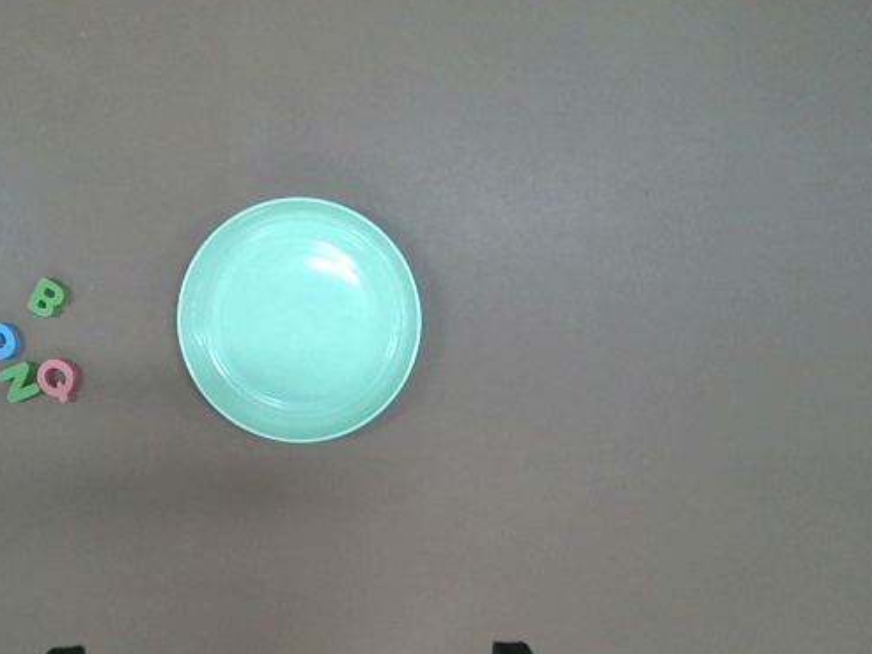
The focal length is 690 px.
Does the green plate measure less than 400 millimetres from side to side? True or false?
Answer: true
